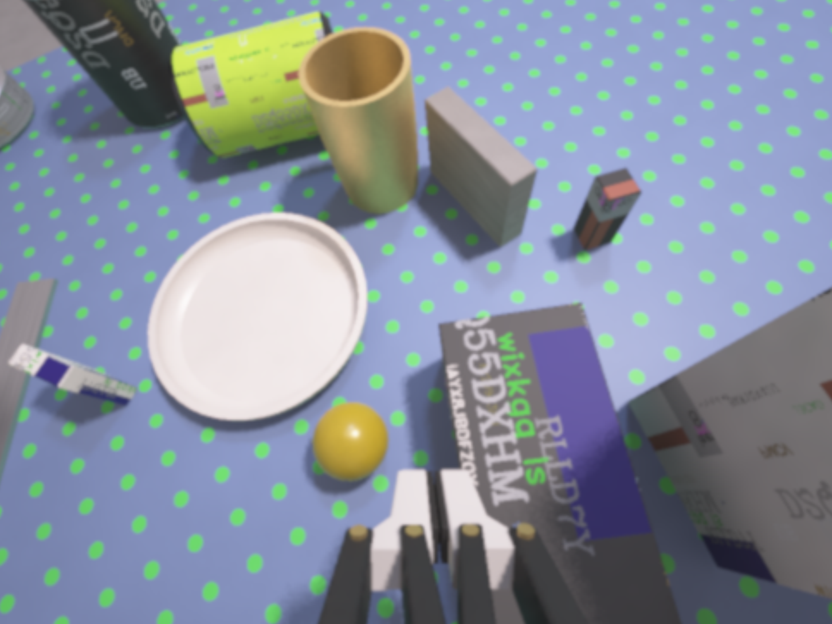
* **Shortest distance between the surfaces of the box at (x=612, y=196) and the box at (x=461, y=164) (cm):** 3.3
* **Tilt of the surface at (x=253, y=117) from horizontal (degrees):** 78
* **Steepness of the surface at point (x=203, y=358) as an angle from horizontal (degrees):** 0
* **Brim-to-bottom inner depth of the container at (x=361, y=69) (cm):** 8.9
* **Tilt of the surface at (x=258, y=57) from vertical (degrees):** 66
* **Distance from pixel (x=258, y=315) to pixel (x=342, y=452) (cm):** 11.8
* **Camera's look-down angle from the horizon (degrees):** 66
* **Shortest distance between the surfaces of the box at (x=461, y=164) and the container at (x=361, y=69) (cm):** 0.6
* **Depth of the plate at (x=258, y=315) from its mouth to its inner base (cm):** 1.3
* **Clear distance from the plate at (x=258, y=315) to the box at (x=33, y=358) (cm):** 2.2
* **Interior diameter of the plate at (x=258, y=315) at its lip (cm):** 13.0
